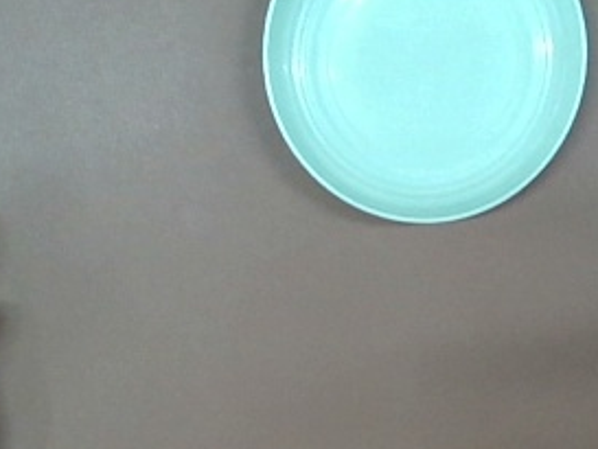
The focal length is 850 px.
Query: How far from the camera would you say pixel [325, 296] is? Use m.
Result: approx. 0.575 m
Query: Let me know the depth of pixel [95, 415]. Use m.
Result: approx. 0.596 m
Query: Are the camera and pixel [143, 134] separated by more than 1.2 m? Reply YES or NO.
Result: NO
